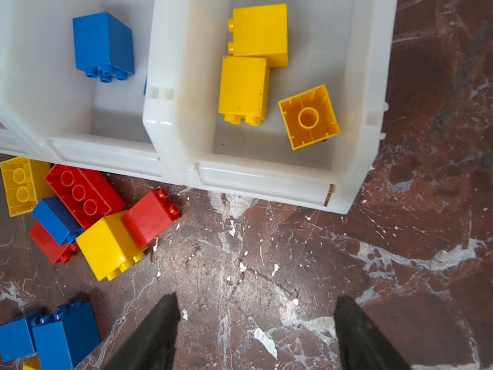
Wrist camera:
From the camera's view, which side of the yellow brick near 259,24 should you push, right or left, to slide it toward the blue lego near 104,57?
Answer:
right
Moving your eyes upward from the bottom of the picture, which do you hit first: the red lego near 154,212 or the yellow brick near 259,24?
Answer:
the red lego
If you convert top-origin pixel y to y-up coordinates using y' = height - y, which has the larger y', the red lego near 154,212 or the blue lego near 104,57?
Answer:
the blue lego
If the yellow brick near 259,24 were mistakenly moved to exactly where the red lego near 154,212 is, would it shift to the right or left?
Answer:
left
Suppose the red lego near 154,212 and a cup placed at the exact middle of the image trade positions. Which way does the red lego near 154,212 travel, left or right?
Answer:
right
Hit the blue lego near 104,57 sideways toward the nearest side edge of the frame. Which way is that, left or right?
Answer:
left
